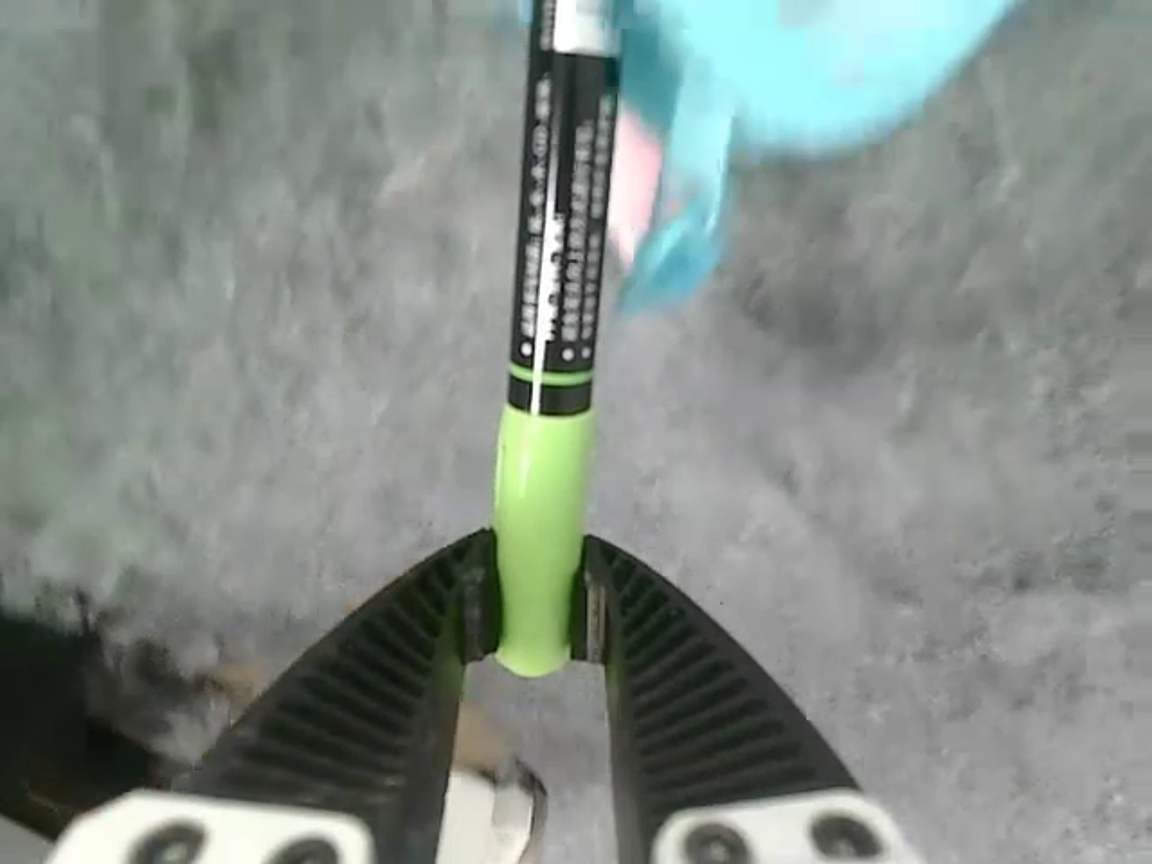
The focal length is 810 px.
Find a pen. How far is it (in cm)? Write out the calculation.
Location: (564, 252)
Edges: (512, 334), (597, 340)
Apparent size = √((597 - 512)² + (340 - 334)²) = 85 px
Actual size ≈ 1.2 cm
Depth = focal length × actual size / apparent size = 810 × 1.2 / 85 = 11.4 cm
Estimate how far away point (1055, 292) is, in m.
0.18
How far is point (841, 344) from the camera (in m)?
0.19
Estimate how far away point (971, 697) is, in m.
0.24
